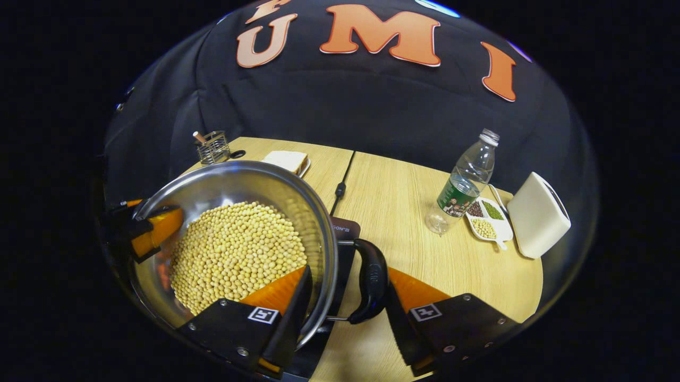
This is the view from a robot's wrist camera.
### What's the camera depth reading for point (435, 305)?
about 65 millimeters

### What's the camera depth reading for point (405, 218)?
about 333 millimeters

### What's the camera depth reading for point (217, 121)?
about 573 millimeters

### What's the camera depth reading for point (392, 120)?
about 455 millimeters

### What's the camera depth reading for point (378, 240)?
about 290 millimeters

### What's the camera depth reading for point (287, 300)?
about 86 millimeters

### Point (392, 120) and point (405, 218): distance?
about 350 millimeters

